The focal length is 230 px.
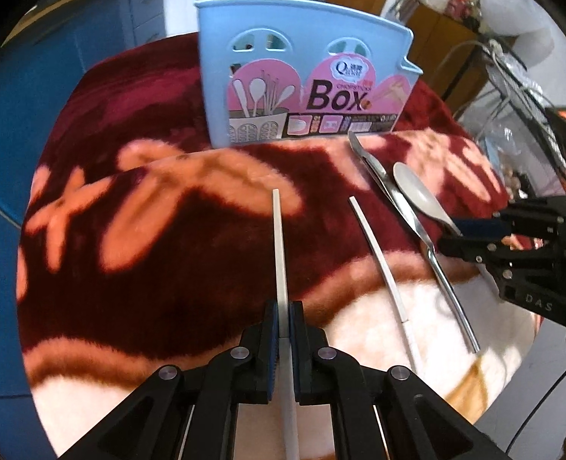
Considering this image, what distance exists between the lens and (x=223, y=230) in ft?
0.438

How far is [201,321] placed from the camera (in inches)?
4.38

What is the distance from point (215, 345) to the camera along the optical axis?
4.22 inches

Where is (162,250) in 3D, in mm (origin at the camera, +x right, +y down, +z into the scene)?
(-71, 11, 123)

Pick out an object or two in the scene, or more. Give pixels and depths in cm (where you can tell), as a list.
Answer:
- wire rack (499, 86)
- white chopstick (279, 245): 13.2 cm
- light blue utensil box (291, 75): 12.9 cm
- grey spoon (420, 194): 16.1 cm
- dark red blanket (140, 272): 11.6 cm

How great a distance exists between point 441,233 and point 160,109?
272 mm

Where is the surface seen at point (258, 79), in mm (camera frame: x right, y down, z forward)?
(-16, -97, 127)

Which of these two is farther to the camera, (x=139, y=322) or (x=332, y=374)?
(x=139, y=322)

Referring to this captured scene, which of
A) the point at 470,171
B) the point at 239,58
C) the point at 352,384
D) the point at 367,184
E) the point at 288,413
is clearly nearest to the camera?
the point at 352,384

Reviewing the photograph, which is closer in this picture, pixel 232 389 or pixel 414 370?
pixel 232 389

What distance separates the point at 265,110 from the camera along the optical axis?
150mm

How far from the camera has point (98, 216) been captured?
0.125 meters

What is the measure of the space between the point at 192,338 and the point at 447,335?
0.544 ft

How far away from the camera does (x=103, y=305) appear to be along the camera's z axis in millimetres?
104

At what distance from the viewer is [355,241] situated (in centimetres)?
14.2

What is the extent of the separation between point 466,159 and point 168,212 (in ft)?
1.057

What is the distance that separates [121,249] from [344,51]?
192 millimetres

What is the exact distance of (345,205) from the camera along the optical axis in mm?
153
